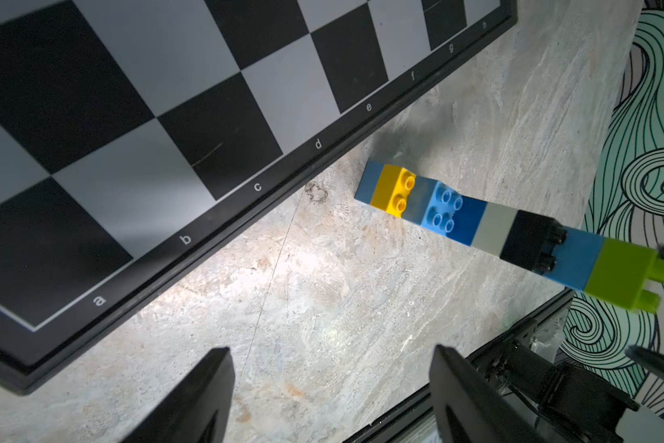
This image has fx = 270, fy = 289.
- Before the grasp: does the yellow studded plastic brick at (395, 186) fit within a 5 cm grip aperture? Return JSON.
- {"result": true}
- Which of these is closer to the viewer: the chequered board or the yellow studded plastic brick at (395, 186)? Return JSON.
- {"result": "chequered board"}
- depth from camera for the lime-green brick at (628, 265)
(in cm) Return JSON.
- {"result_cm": 15.5}
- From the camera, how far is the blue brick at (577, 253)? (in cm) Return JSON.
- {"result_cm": 17.1}
